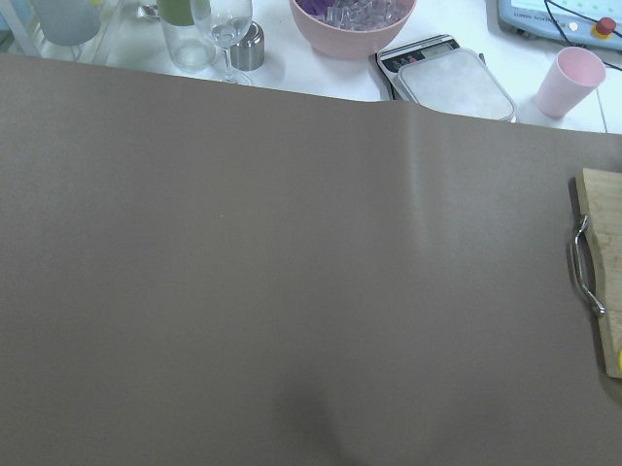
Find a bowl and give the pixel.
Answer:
(352,11)

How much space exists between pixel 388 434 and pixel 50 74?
556mm

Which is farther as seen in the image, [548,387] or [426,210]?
[426,210]

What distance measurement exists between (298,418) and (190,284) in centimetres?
16.4

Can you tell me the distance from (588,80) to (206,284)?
2.086ft

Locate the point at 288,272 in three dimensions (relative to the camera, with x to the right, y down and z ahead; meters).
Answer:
(-0.024, 0.038, 0.462)

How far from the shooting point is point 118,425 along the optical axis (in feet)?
1.26

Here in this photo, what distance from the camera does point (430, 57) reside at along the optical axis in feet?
2.35

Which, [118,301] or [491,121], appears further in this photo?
[491,121]

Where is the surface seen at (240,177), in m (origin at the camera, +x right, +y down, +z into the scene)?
(-0.080, -0.066, 0.507)

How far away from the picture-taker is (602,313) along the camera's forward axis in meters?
0.45

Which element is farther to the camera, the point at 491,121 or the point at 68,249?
the point at 491,121

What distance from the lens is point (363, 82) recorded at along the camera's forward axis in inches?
28.52

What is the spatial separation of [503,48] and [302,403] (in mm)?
711

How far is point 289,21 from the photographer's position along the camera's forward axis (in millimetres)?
766

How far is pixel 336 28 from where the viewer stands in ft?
2.06

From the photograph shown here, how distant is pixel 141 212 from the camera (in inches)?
18.81

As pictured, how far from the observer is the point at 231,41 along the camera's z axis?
1.976ft
